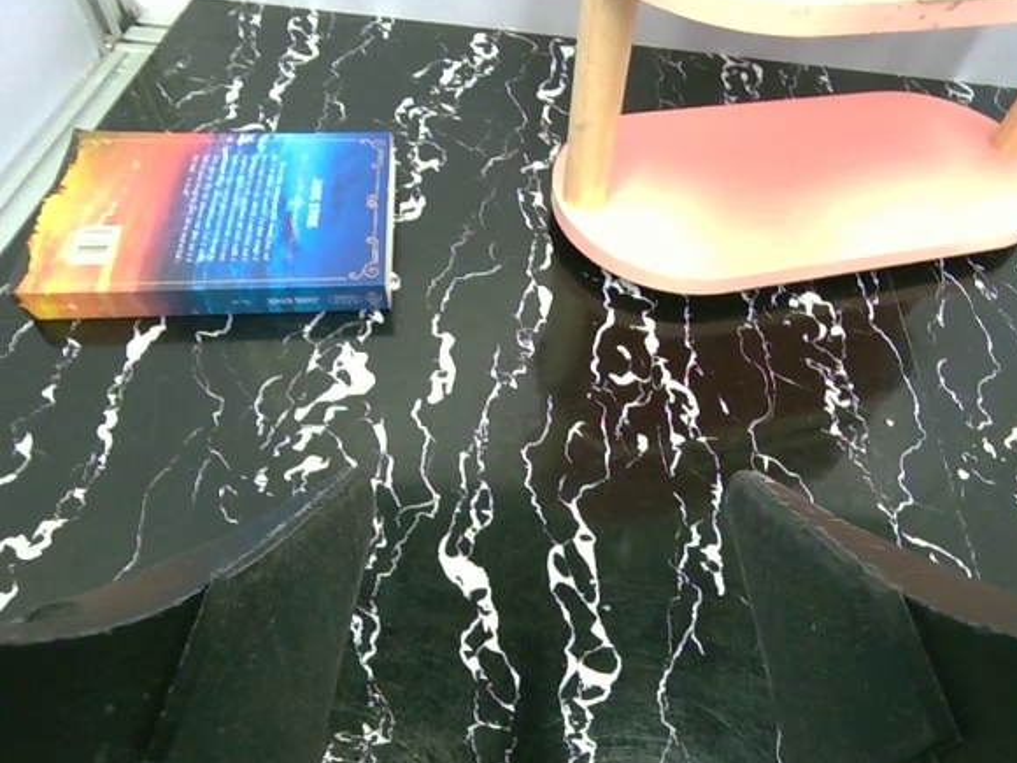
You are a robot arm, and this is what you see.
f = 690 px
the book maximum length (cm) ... 21.1
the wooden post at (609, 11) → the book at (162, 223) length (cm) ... 29.2
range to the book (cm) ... 41.6
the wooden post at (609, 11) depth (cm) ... 34.4
